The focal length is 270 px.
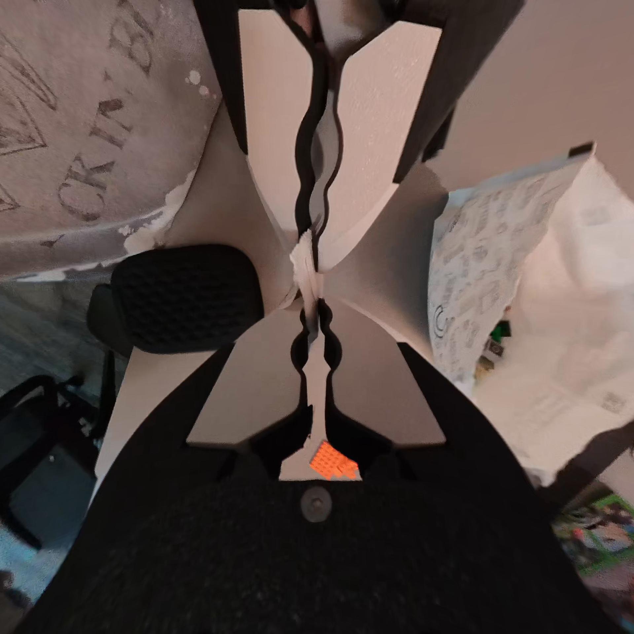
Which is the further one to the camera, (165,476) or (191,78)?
(191,78)

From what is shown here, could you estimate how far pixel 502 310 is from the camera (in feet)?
0.463

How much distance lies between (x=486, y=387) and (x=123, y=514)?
0.927ft

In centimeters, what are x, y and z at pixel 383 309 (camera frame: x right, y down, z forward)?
(7.8, -0.9, 31.1)

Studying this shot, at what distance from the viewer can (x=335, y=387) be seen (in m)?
0.078

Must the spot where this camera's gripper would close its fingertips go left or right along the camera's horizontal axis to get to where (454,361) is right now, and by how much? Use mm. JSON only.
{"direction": "right", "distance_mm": 95}

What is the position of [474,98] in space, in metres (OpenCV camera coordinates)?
(0.146, -0.203, 0.247)

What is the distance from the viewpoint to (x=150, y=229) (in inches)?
11.70

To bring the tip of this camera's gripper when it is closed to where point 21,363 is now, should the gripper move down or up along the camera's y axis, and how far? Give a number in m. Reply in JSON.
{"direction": "down", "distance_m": 0.232}

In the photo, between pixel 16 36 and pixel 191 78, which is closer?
pixel 16 36

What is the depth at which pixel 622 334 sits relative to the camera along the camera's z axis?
0.162 metres

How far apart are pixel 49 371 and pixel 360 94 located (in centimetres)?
179.7

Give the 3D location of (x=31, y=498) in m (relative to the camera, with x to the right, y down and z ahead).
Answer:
(-0.910, 0.578, 0.848)

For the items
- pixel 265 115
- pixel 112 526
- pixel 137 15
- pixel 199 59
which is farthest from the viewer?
pixel 199 59

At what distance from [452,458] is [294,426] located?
3.8 cm

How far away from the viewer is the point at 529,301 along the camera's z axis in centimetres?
21.4

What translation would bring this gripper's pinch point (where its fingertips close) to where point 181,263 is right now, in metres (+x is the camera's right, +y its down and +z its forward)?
(-0.154, -0.052, 0.158)

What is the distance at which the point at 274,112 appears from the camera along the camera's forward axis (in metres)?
0.097

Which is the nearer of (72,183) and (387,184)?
(387,184)

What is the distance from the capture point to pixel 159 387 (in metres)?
0.375

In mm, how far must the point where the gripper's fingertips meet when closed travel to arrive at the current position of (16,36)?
223

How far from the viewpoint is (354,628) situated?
0.037m

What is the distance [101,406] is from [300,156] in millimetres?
1411

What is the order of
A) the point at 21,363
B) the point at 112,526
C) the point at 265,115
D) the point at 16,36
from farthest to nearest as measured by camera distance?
the point at 21,363
the point at 16,36
the point at 265,115
the point at 112,526

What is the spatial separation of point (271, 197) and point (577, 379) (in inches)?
9.08

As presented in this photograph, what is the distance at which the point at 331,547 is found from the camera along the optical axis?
0.144ft

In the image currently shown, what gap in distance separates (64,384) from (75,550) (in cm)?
163.8
